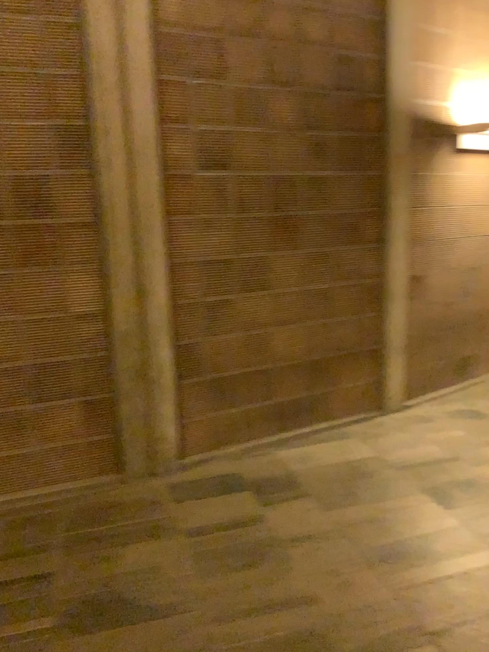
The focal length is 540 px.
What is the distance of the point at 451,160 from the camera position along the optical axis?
4230 millimetres

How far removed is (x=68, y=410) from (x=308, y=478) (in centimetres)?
146

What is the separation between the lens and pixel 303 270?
3656 mm

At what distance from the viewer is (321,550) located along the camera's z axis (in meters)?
2.55

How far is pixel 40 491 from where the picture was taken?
3.13 meters

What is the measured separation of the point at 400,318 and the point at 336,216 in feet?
3.19

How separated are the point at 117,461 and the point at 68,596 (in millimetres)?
1019

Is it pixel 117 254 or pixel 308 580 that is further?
pixel 117 254

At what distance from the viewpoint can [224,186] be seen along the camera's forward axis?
3.30m

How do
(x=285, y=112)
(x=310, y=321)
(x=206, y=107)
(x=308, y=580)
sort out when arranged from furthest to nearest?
(x=310, y=321), (x=285, y=112), (x=206, y=107), (x=308, y=580)

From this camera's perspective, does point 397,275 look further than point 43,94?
Yes

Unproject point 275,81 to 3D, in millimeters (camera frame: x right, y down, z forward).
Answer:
(181, -1489, 3340)

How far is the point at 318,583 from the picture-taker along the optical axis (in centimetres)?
232

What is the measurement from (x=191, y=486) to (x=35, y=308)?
1351 mm

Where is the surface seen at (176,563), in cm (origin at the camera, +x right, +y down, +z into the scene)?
(-32, 110, 250)

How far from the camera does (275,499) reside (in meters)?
3.03

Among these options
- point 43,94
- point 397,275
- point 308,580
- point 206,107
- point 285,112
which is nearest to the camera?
point 308,580

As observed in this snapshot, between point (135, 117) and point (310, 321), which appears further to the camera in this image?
point (310, 321)

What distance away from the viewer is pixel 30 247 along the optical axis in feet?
9.52

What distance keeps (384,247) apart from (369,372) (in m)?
0.94

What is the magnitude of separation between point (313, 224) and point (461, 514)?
1963 millimetres

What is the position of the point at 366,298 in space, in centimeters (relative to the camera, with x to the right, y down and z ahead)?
(89, -19, 397)

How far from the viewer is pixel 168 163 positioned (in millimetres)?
3107
